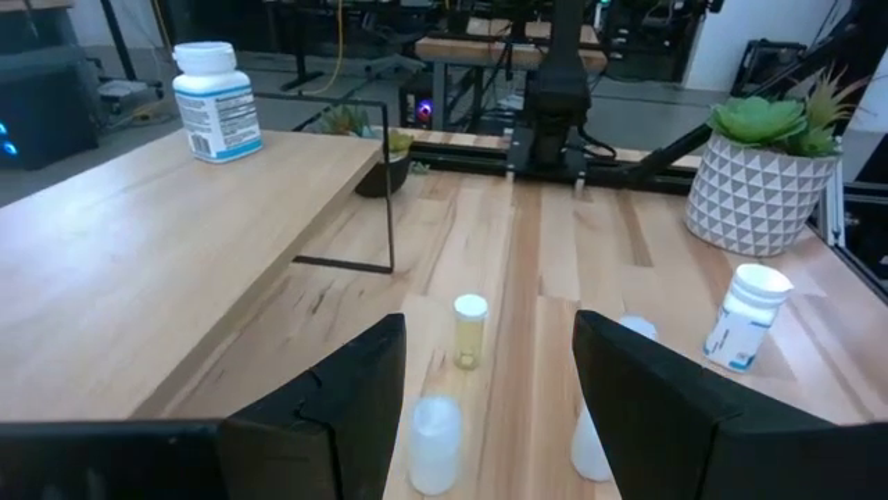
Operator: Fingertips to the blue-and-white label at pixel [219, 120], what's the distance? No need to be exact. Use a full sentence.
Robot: The gap between the jaw tips and the blue-and-white label at pixel [219, 120] is about 319 millimeters.
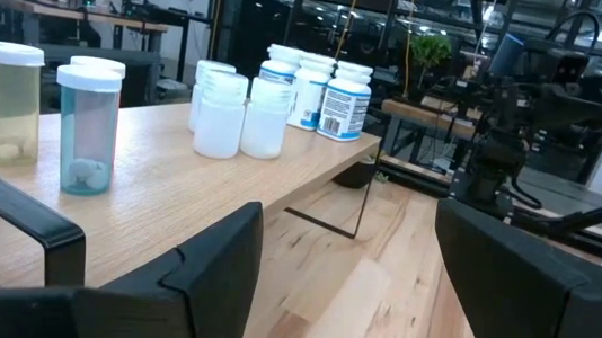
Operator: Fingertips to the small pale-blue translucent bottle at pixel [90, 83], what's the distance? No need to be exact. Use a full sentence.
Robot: The gap between the jaw tips and the small pale-blue translucent bottle at pixel [90, 83] is about 134 millimeters.
